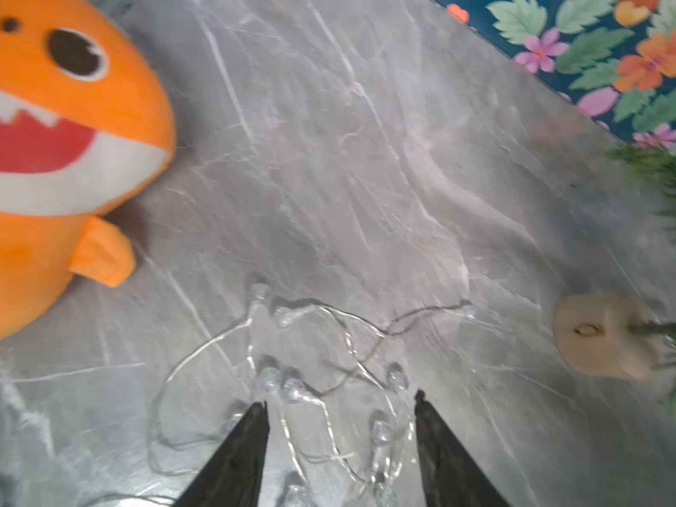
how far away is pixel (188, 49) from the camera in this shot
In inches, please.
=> 10.3
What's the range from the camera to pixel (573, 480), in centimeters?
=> 27.0
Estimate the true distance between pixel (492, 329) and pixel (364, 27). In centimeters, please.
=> 34.7
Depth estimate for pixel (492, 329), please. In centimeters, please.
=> 28.4
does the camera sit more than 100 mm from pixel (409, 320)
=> yes
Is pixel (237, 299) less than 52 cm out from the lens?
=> yes
